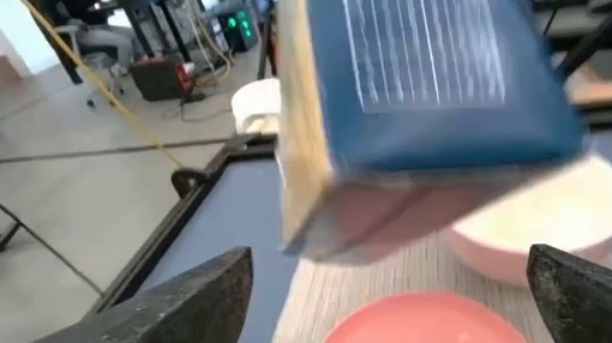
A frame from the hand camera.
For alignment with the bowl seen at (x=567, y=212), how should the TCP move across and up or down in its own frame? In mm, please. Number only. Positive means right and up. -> [210, -103]
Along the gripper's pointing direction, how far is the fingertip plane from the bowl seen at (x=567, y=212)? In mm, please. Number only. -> 293
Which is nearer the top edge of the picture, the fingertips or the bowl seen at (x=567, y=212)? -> the bowl seen at (x=567, y=212)
